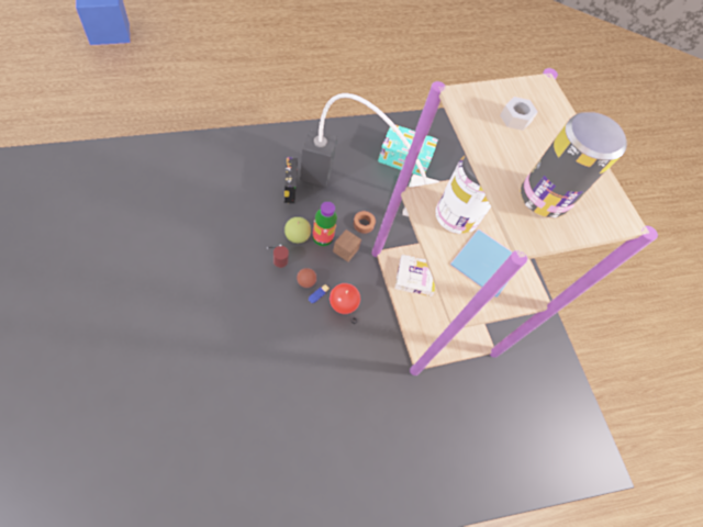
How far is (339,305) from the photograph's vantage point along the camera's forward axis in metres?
1.051

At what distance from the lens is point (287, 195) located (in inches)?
46.34

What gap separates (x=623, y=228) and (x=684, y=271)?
1.961 meters

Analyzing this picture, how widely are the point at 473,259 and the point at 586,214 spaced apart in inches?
10.04

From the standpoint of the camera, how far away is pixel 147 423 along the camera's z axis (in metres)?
0.931

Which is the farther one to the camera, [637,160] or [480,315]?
[637,160]

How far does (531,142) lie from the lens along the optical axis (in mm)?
706

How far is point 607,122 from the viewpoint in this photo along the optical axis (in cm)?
56.5

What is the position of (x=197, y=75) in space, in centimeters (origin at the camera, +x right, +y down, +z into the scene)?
(-77.0, -93.8, 244.2)

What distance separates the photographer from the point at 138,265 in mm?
1077

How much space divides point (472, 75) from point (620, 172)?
878 mm

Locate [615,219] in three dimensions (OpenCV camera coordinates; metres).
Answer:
(0.335, -0.056, 0.662)

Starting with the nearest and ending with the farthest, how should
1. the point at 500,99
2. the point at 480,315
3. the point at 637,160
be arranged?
the point at 500,99
the point at 480,315
the point at 637,160

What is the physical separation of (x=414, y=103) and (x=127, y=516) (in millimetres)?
2214

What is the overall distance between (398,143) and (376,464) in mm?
749

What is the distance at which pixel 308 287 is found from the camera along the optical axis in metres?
1.089

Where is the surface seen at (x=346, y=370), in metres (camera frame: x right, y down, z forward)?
(-0.012, 0.222, 1.035)

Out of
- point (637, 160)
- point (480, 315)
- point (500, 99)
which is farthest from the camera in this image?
point (637, 160)

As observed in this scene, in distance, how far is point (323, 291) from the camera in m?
1.102

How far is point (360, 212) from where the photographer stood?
1199mm

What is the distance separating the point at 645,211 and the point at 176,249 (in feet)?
7.182
